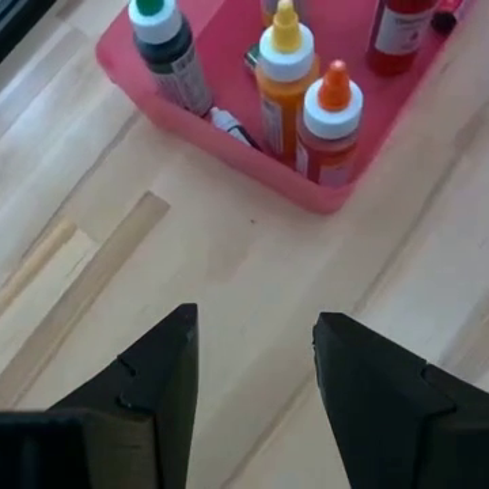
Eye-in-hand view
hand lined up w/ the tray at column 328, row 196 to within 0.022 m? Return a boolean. False
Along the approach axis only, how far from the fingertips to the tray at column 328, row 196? 14.7 cm more.
